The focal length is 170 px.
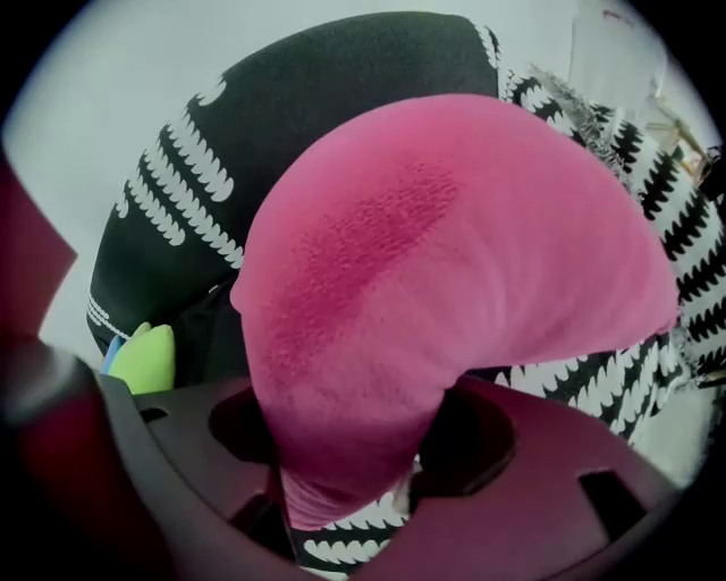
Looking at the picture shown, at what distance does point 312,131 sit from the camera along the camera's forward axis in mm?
174

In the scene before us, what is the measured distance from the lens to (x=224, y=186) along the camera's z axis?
0.187 m

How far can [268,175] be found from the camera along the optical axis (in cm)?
19.8

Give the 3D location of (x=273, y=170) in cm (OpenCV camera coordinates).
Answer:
(-12.3, -15.8, 19.6)

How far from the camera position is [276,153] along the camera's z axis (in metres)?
0.182

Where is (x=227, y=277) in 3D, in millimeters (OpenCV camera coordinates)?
(-269, -14, 290)

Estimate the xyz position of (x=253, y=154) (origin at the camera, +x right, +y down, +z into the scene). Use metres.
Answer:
(-0.146, -0.175, 0.173)

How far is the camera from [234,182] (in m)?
0.188

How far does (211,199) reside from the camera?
0.626 feet

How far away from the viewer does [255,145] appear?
0.166 metres

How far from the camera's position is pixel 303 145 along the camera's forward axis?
184 millimetres

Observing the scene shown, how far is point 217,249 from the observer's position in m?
0.244
